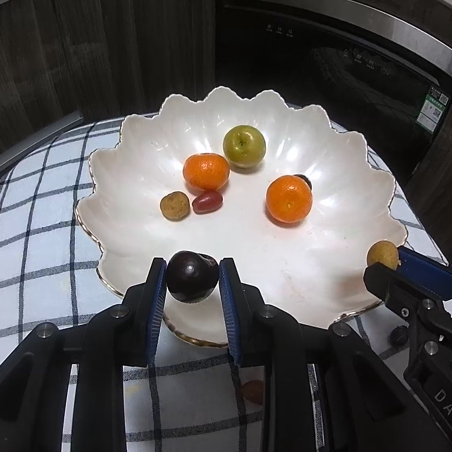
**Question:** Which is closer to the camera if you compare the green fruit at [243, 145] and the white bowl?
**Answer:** the white bowl

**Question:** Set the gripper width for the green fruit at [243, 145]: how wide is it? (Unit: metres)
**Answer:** 0.046 m

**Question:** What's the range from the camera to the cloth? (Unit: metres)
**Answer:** 0.205 m

